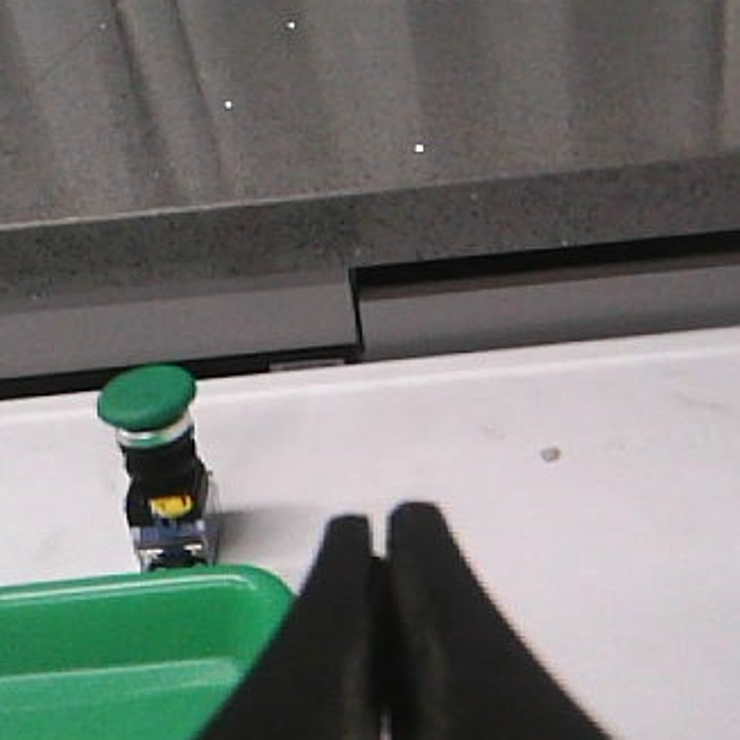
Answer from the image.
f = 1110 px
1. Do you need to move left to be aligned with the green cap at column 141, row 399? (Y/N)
Y
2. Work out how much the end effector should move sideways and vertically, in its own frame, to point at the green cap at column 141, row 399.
3.6 inches left, 4.6 inches down
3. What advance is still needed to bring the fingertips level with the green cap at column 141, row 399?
11.0 inches
